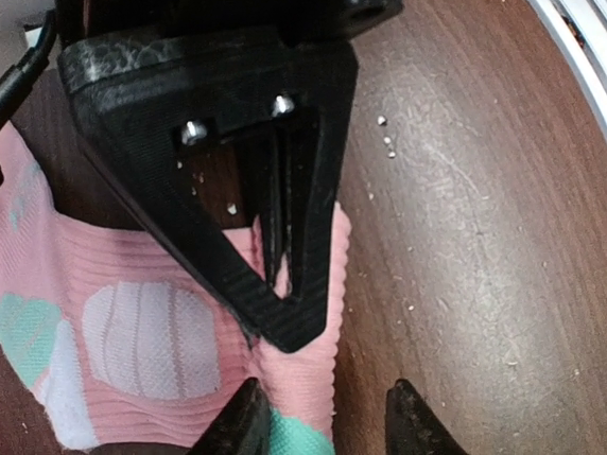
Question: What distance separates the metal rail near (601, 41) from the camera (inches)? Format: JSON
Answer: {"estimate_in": 5.3}

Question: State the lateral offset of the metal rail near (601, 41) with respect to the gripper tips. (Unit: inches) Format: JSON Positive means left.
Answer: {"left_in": -5.7}

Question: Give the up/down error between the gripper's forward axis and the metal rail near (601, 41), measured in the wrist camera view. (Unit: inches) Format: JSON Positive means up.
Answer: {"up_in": 4.4}

